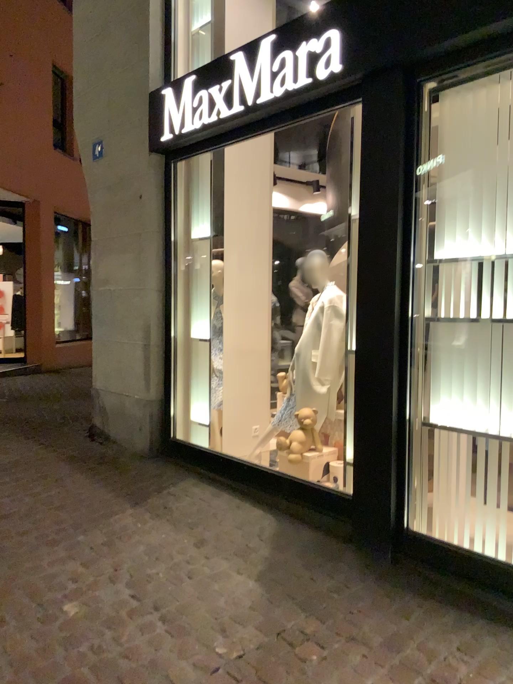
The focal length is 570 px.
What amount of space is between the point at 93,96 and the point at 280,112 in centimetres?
188

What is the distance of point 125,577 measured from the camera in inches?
105

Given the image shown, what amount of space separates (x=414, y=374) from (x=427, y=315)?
366 mm

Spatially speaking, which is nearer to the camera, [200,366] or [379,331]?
[379,331]

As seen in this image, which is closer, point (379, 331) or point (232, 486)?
point (379, 331)

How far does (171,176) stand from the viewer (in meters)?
4.56

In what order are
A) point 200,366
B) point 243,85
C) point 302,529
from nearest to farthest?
point 302,529
point 243,85
point 200,366

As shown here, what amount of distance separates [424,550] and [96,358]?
283cm

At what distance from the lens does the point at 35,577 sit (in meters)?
2.63

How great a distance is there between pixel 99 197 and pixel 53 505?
91.9 inches

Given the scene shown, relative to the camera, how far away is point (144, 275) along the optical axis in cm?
445

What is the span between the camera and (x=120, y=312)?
14.5 feet

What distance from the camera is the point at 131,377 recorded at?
4434 millimetres

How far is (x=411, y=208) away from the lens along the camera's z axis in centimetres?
293

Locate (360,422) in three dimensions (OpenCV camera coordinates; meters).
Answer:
(0.54, 0.45, 2.93)

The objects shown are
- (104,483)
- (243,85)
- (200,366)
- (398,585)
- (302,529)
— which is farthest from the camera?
(200,366)

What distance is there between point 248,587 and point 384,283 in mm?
1607

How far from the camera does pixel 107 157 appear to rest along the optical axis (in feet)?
14.6

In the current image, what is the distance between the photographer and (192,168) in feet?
15.2

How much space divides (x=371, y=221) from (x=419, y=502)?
5.06ft

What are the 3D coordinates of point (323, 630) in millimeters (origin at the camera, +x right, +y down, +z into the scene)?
(279, 1217, 2338)

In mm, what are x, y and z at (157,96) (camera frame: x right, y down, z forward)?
(-735, -1791, 4273)

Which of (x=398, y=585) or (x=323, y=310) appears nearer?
(x=398, y=585)
